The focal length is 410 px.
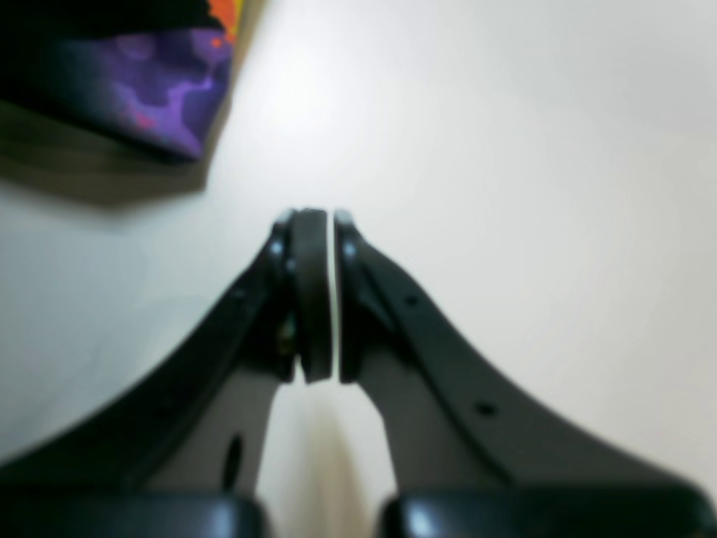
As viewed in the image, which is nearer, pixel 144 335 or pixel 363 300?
pixel 363 300

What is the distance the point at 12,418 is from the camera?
0.149 m

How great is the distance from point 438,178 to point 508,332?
0.078 metres

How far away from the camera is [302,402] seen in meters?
0.169

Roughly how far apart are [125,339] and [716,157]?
0.301m

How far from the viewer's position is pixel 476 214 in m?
0.196

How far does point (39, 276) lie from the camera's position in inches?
6.19

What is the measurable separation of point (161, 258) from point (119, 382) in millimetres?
53

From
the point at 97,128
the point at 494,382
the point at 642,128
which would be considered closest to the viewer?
the point at 494,382

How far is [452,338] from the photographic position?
0.243 ft

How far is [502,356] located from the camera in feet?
0.616

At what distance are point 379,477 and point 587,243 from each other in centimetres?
14.5

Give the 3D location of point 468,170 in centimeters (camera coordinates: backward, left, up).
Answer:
(-19.8, -5.2, 4.6)

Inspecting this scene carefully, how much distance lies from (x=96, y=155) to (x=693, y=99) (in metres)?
0.298

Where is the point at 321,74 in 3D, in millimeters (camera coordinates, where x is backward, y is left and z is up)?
(-192, 18, 91)

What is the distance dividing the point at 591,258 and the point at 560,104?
7.8 cm

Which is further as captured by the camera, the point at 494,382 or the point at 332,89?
the point at 332,89

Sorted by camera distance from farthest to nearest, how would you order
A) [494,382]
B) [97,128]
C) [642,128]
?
[642,128], [97,128], [494,382]

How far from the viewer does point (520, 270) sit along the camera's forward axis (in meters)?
0.196

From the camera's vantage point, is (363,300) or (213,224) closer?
(363,300)

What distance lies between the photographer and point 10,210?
15.9 centimetres

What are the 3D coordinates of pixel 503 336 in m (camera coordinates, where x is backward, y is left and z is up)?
(-0.189, -0.064, -0.030)

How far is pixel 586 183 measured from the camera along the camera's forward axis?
20.9cm
